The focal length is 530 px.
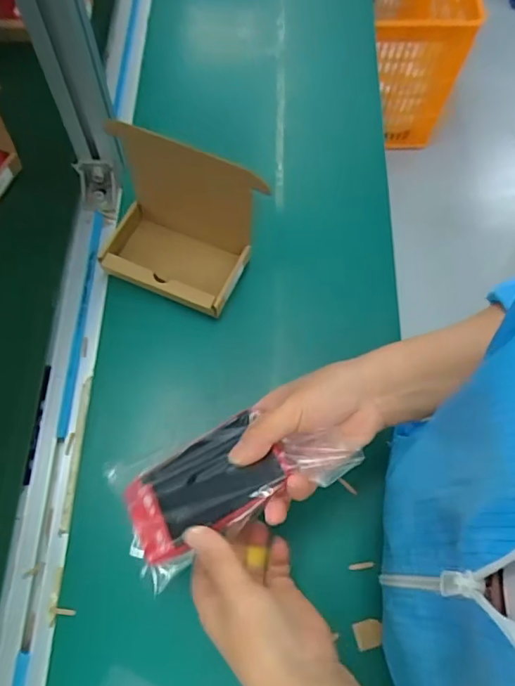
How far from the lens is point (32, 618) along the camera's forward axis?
42.7 centimetres

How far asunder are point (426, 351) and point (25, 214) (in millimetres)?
440

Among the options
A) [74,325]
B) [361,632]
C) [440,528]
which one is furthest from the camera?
[74,325]

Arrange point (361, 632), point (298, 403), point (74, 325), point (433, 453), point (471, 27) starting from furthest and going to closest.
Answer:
point (471, 27)
point (74, 325)
point (361, 632)
point (298, 403)
point (433, 453)

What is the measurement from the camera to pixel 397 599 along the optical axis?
32.4 cm

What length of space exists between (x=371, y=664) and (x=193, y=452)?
0.729ft

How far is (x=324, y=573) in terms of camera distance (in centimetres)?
43.5

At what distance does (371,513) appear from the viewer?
17.65 inches

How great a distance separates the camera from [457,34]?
1.443m

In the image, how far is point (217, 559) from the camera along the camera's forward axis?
329 millimetres

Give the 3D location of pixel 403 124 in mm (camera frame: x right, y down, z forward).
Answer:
(471, -705, 1696)

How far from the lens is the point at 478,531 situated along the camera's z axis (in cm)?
22.5

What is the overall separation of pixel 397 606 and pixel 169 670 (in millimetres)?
196

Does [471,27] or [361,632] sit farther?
[471,27]

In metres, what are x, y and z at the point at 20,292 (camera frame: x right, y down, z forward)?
(-0.239, -0.051, 0.528)

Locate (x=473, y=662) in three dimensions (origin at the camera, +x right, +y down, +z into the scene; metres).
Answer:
(0.093, 0.137, 0.226)

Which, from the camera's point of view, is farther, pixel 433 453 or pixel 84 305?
pixel 84 305

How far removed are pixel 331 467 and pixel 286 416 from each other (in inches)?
1.83

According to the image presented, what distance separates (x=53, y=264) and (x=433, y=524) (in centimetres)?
44.0

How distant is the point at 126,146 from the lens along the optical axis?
1.579 ft

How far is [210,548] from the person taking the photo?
1.097 ft

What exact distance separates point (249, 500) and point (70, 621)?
7.81 inches

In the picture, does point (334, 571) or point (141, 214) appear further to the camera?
point (141, 214)
